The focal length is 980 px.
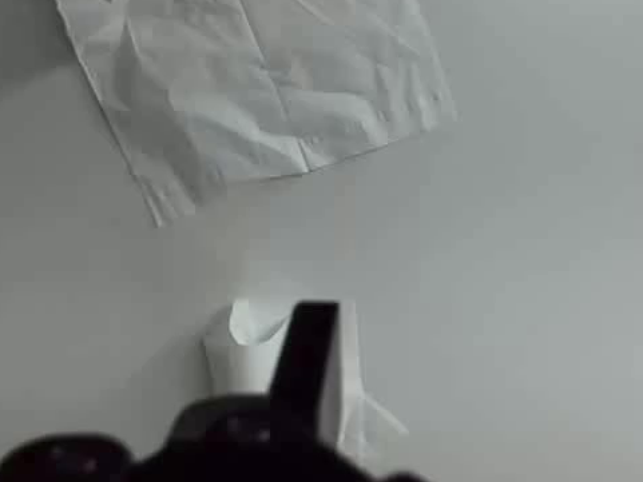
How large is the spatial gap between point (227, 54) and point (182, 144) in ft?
0.215

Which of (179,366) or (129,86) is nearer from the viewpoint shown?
(129,86)

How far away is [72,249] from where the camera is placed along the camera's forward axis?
2.168ft

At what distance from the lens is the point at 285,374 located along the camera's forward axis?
0.438 feet

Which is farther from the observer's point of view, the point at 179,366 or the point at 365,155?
the point at 179,366

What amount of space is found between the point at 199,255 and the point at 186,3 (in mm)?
163

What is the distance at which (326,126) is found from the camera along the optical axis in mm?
627

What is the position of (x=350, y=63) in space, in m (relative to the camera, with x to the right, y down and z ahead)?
(0.019, -0.112, 0.615)

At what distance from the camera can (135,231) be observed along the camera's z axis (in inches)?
25.78

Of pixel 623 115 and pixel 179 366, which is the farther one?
pixel 179 366

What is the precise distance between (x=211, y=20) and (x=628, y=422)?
0.397 metres

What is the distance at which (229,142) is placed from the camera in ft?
2.069

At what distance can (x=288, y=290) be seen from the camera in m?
0.663

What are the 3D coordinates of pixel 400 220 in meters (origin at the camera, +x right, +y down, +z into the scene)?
(0.053, -0.013, 0.645)

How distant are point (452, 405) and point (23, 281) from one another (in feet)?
0.985

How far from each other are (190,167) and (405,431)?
0.778ft

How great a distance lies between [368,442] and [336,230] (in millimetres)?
157

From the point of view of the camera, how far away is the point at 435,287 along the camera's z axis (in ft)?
2.160

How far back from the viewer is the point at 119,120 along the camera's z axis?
2.073 ft

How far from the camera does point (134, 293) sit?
0.669m

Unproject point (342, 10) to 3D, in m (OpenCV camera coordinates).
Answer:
(0.014, -0.143, 0.606)
